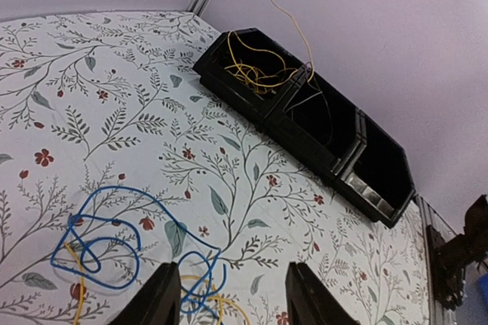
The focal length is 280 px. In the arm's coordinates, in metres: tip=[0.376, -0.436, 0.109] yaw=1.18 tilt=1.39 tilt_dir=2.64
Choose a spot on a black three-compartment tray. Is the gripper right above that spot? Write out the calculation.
Black three-compartment tray: pixel (314, 123)
Spot straight below the gripper: (152, 324)
Error right in the image ≈ 0.219 m
Error up in the image ≈ 0.356 m
Image right, in the arm's axes = (cos(yaw), sin(yaw)) = (cos(1.18), sin(1.18)) = (0.381, 0.925)
Image up, in the arm's axes = (-sin(yaw), cos(yaw)) = (-0.925, 0.381)
Move = error right × image right + error up × image up = 0.219 × (0.381, 0.925) + 0.356 × (-0.925, 0.381) = (-0.246, 0.338) m
New position = tip + move = (0.376, -0.436) + (-0.246, 0.338) = (0.130, -0.098) m
Distance to move = √((-0.246)² + 0.338²) = 0.418 m
Lined up (within 0.02 m)? 0.418 ≥ 0.02, so no
